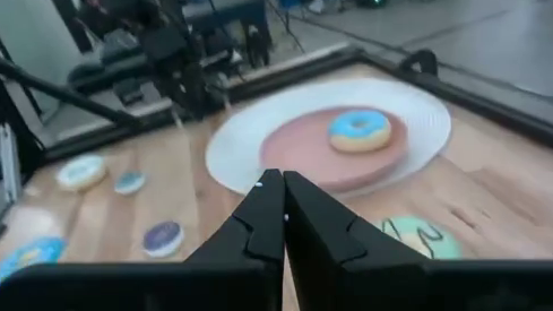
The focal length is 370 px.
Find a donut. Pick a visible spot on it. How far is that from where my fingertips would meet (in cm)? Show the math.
Where the fingertips would meet: pixel (281, 184), depth ≈ 10.9 cm
Donut: pixel (360, 130), depth ≈ 47.3 cm
Ahead = object depth − fingertip depth = 47.3 − 10.9 = 36.4 cm
Right of the fingertips ≈ 13.6 cm
Down from the fingertips ≈ -0.7 cm
Total distance = √(ahead² + right² + down²) = √(36.4² + 13.6² + (-0.7)²) = 38.9 cm
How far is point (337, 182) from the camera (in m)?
0.41
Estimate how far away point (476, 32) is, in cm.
285.5
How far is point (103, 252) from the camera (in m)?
0.45
